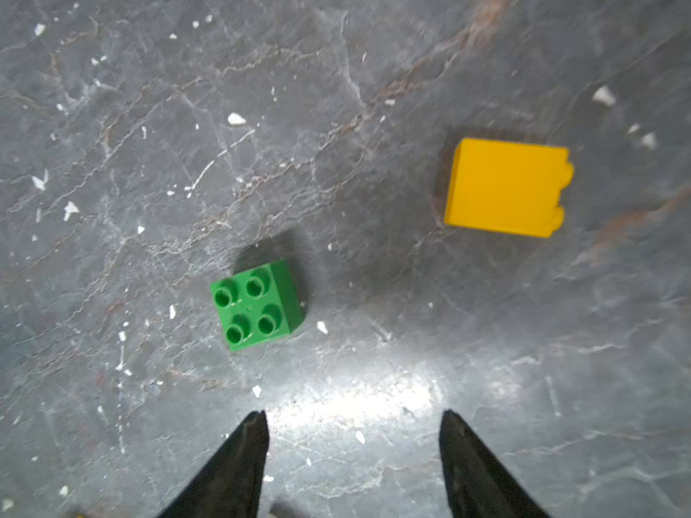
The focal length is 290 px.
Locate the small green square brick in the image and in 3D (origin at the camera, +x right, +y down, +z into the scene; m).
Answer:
(256, 305), at (-0.039, 0.019, 0.129)

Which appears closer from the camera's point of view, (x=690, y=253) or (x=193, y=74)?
(x=690, y=253)

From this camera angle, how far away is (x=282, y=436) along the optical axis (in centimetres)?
15.8

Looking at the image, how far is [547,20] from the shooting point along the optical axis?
0.114m

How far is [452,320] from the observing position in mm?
134

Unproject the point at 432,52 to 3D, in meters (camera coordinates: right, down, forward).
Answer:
(0.038, -0.083, 0.124)

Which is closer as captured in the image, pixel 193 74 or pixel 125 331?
pixel 193 74

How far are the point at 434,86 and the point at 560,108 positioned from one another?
5.2 cm

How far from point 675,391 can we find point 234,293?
19.2cm

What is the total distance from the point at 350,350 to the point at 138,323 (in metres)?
0.122

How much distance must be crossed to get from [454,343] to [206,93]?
16.6 centimetres

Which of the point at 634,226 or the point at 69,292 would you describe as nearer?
the point at 634,226

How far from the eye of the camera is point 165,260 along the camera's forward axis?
0.161 m

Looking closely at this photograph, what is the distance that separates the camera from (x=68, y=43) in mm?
160

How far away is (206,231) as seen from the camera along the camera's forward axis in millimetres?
155

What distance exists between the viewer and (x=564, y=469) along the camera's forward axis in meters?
0.130

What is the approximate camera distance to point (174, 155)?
154mm

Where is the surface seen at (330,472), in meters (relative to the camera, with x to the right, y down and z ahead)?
(-0.008, 0.106, 0.154)
